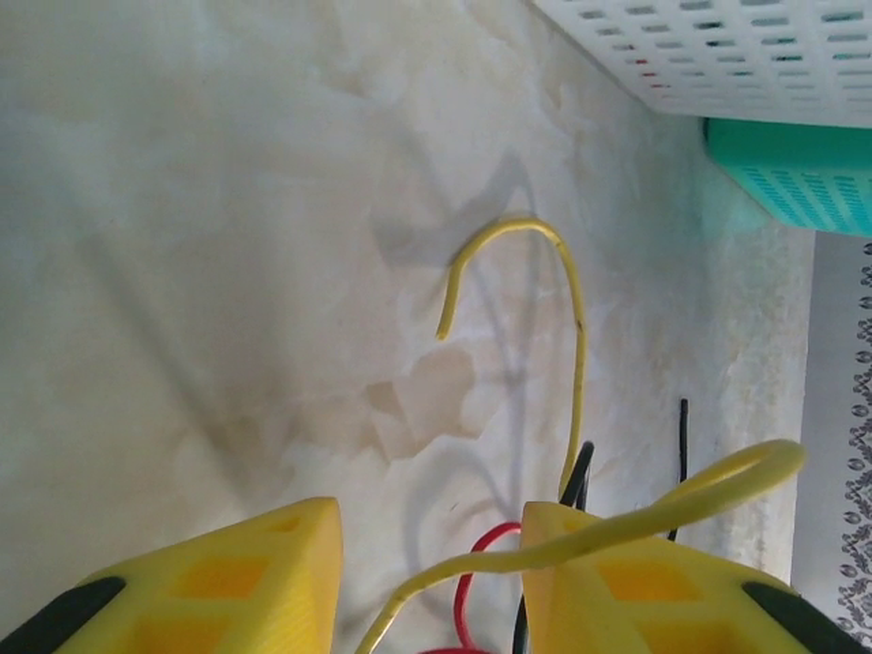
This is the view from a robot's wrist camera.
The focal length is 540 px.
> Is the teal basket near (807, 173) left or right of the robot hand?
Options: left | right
right
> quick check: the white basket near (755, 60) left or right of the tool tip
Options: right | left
right
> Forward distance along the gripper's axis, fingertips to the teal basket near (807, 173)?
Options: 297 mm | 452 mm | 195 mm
195 mm
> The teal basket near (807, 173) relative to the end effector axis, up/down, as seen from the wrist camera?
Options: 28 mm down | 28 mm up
28 mm up
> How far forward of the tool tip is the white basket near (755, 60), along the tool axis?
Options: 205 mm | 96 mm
96 mm
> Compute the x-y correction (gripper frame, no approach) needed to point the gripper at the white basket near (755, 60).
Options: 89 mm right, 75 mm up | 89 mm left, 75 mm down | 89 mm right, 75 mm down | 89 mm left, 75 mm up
89 mm right, 75 mm up
